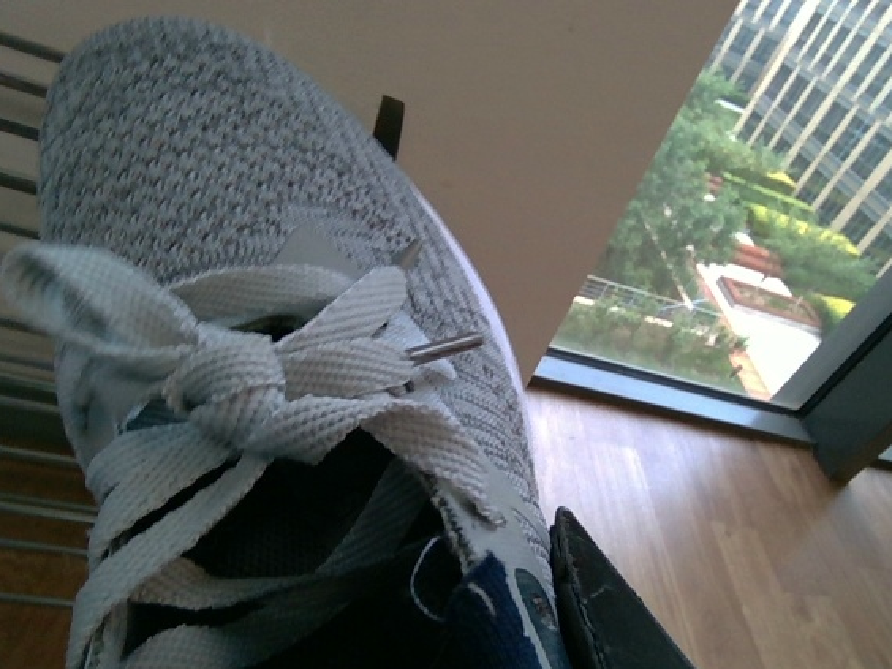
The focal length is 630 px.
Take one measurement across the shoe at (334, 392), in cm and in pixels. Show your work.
True size ≈ 7.6 cm
Endpoints: (69, 433), (513, 366)
Size in pixels = √((513 - 69)² + (433 - 366)²) = 449 px
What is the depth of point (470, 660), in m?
0.07
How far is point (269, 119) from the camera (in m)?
0.13
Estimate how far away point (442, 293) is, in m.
0.12
